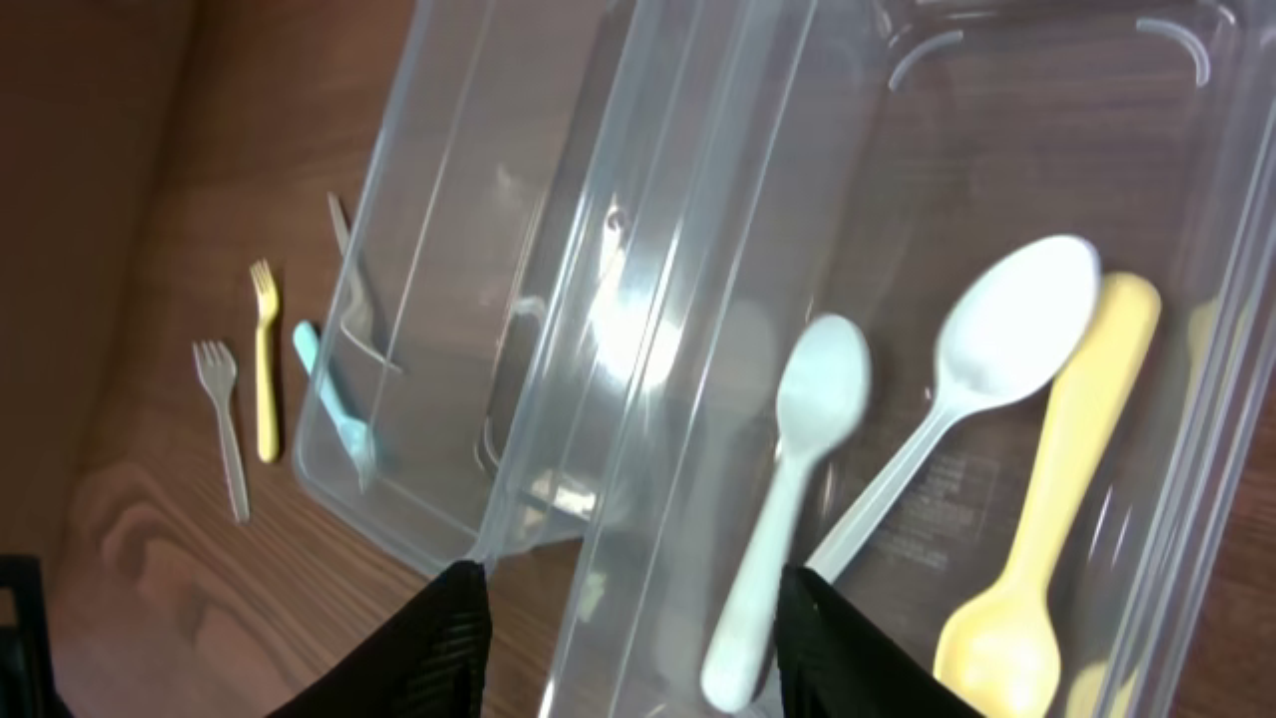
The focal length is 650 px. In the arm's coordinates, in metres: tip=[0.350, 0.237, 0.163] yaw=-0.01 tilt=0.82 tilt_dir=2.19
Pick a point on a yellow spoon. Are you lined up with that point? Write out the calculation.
Yellow spoon: at (999, 647)
Where the gripper would land if lowered vertically: (879, 534)
Gap right in the picture ≈ 0.037 m
Gap up in the picture ≈ -0.032 m
Picture right, in the arm's axes = (cos(yaw), sin(yaw)) = (cos(-0.01), sin(-0.01)) = (1.000, -0.010)
Picture up, in the arm's axes = (-sin(yaw), cos(yaw)) = (0.010, 1.000)
Move = gap right · picture right + gap up · picture up = 0.037 · (1.000, -0.010) + (-0.032) · (0.010, 1.000) = (0.037, -0.032) m
New position = tip + move = (0.350, 0.237) + (0.037, -0.032) = (0.387, 0.205) m
Length of the move = √(0.037² + (-0.032)²) = 0.049 m
Lined up (within 0.02 m)? 0.049 ≥ 0.02, so no
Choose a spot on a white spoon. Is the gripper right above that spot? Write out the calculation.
White spoon: at (822, 399)
Where the gripper would land if lowered vertically: (879, 534)
Gap right in the picture ≈ -0.016 m
Gap up in the picture ≈ 0.050 m
Picture right, in the arm's axes = (cos(yaw), sin(yaw)) = (cos(-0.01), sin(-0.01)) = (1.000, -0.010)
Picture up, in the arm's axes = (-sin(yaw), cos(yaw)) = (0.010, 1.000)
Move = gap right · picture right + gap up · picture up = -0.016 · (1.000, -0.010) + 0.050 · (0.010, 1.000) = (-0.015, 0.050) m
New position = tip + move = (0.350, 0.237) + (-0.015, 0.050) = (0.335, 0.287) m
Length of the move = √((-0.015)² + 0.050²) = 0.052 m
Lined up (within 0.02 m)? 0.052 ≥ 0.02, so no
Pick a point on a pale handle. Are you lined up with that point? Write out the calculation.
Pale handle: at (1097, 377)
Where the gripper would land if lowered vertically: (879, 534)
Gap right in the picture ≈ 0.072 m
Gap up in the picture ≈ 0.050 m
Picture right, in the arm's axes = (cos(yaw), sin(yaw)) = (cos(-0.01), sin(-0.01)) = (1.000, -0.010)
Picture up, in the arm's axes = (-sin(yaw), cos(yaw)) = (0.010, 1.000)
Move = gap right · picture right + gap up · picture up = 0.072 · (1.000, -0.010) + 0.050 · (0.010, 1.000) = (0.072, 0.049) m
New position = tip + move = (0.350, 0.237) + (0.072, 0.049) = (0.422, 0.286) m
Length of the move = √(0.072² + 0.049²) = 0.087 m
Lined up (within 0.02 m)? 0.087 ≥ 0.02, so no
